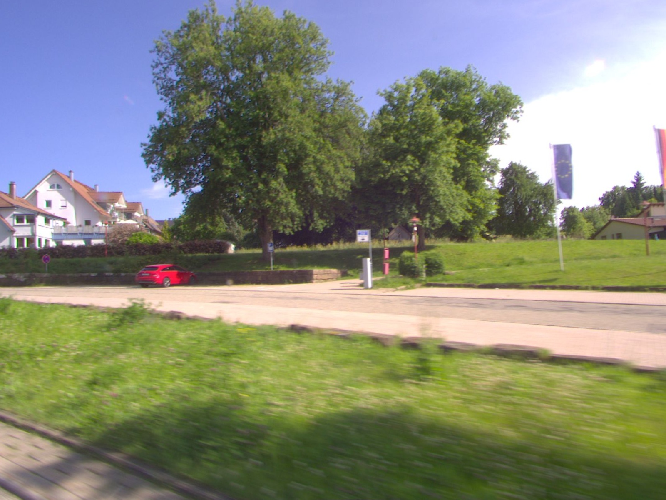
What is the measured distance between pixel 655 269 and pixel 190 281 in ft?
92.1

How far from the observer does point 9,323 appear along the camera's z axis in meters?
7.85

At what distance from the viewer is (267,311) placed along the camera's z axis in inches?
478

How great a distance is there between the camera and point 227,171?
28.0 metres

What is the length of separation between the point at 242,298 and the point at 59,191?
6359 cm

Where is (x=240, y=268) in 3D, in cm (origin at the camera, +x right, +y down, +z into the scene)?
(-687, 138, 3098)

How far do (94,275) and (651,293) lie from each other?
120 feet

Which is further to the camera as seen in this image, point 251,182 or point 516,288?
point 251,182

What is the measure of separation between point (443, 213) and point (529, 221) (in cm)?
4478

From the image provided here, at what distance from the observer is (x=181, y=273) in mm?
28119

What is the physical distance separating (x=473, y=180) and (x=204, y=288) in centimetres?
3534

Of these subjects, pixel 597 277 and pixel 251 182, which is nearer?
pixel 597 277

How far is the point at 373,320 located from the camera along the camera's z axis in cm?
1040

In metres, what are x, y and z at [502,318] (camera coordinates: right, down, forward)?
(4.74, 1.84, 11.11)

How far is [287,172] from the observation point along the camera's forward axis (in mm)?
28594

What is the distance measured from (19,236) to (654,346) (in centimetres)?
6052

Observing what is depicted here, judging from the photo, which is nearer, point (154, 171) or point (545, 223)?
point (154, 171)

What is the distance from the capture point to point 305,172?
89.9ft

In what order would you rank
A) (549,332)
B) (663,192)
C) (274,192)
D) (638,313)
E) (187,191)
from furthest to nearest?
(187,191) → (274,192) → (663,192) → (638,313) → (549,332)

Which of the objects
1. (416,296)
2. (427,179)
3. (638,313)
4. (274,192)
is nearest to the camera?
(638,313)

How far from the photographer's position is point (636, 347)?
6806 mm

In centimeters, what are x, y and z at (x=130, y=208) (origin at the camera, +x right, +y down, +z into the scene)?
(-3804, -745, 7931)

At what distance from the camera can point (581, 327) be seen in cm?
955
